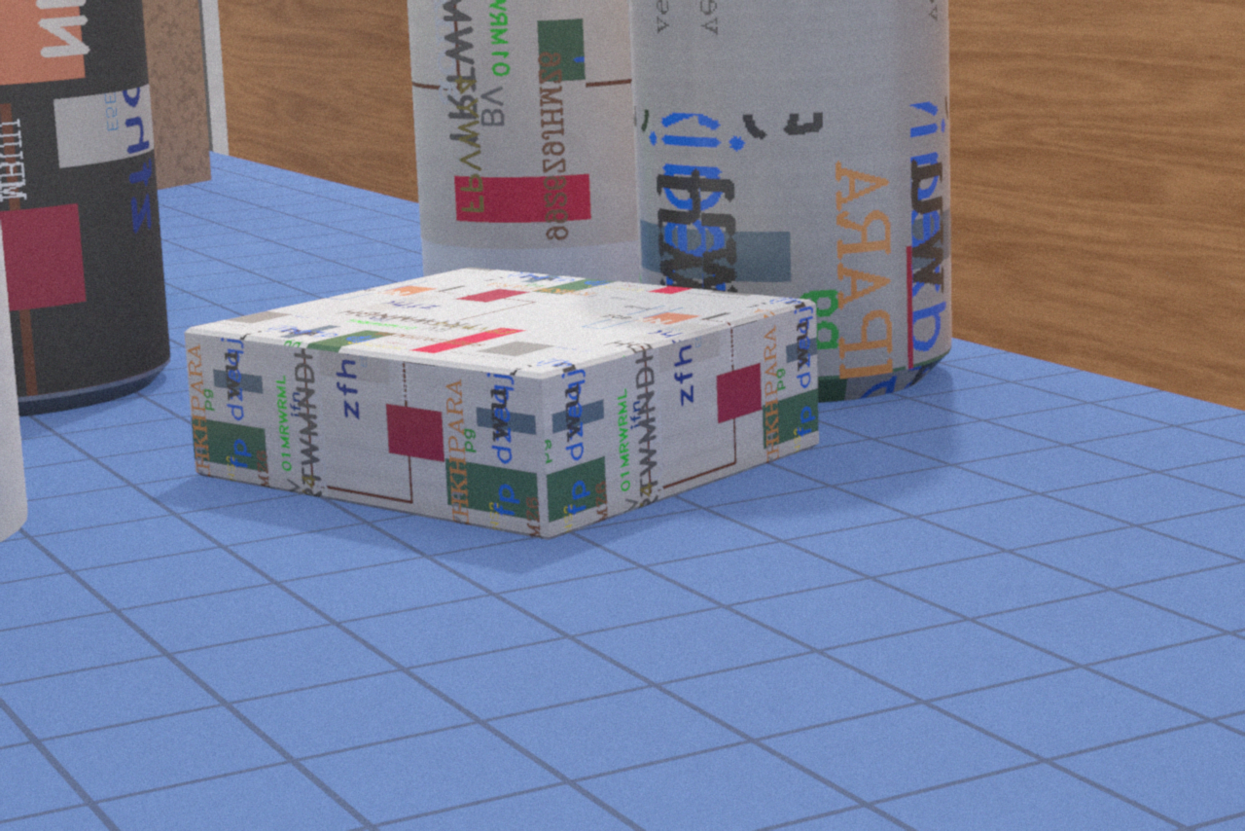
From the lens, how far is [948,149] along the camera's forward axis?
0.504 meters

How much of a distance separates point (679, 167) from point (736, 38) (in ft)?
0.096

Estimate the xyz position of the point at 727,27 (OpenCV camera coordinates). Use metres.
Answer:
(0.020, -0.075, 0.476)

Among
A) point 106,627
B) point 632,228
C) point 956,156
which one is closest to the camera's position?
point 106,627

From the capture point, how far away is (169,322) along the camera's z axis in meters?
0.617

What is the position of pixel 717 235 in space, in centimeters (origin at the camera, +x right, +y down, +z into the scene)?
(1.9, -3.6, 48.7)

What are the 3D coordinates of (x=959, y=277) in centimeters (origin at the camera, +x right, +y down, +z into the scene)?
(13.9, -5.7, 101.1)

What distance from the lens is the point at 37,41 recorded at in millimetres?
496

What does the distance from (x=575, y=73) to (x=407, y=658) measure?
11.32 inches

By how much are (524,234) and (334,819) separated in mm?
340

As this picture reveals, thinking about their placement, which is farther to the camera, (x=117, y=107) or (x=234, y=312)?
(x=234, y=312)

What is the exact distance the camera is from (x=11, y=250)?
50.1 cm

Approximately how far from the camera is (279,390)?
43.5cm

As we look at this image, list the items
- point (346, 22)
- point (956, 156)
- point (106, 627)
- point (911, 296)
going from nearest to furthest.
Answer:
point (106, 627) → point (911, 296) → point (956, 156) → point (346, 22)

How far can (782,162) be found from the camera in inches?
18.85

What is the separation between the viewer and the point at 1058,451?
44.8cm

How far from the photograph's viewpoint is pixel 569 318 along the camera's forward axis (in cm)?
44.2

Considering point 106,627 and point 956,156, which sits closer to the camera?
point 106,627

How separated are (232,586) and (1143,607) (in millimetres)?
139

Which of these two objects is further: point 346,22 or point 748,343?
point 346,22

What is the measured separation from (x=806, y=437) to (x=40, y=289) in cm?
16.5

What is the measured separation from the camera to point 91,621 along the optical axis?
1.204 feet

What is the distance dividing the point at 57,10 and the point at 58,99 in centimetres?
1.8
